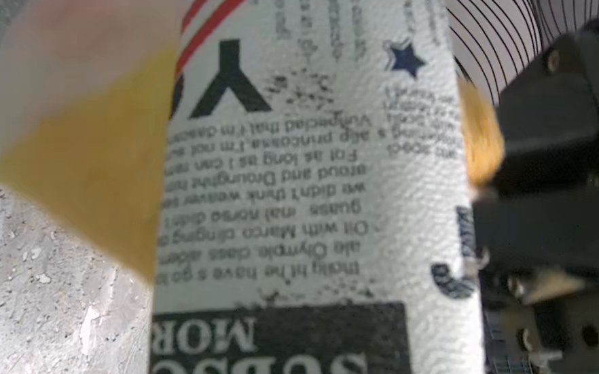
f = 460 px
- the depth at the point at 273,170? (Unit: centimetres) Leave out the unit.
= 8.5
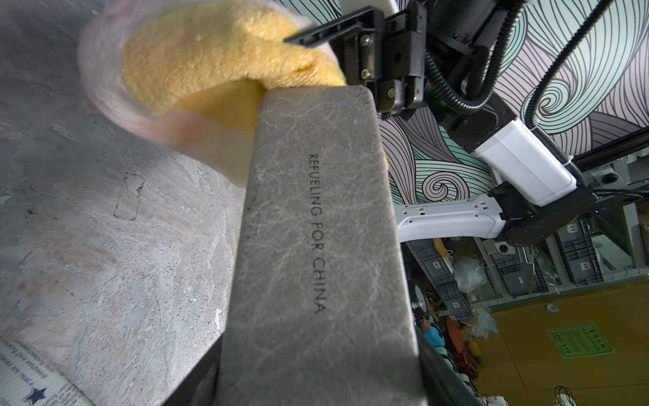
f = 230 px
- the depth at the point at 157,373? (Unit: centimetres) Leave out the unit.
= 20.9
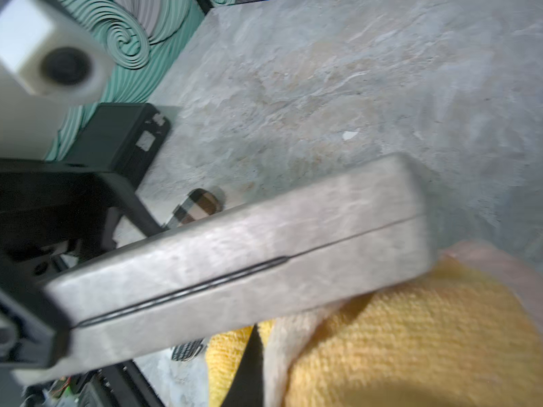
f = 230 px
- the depth at the point at 260,54? (Unit: centimetres) Leave out the unit.
= 50.2
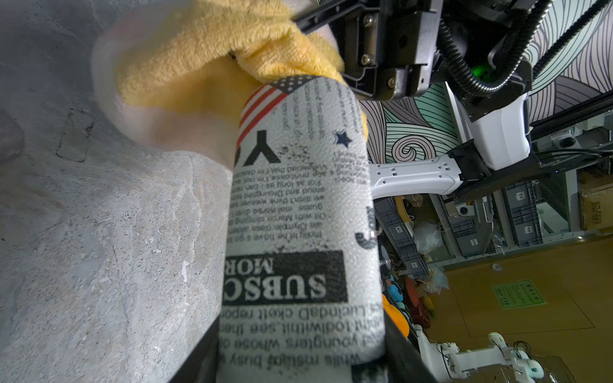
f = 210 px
- the depth at the point at 424,145? (Unit: centimetres) Leave out the unit.
= 64.3
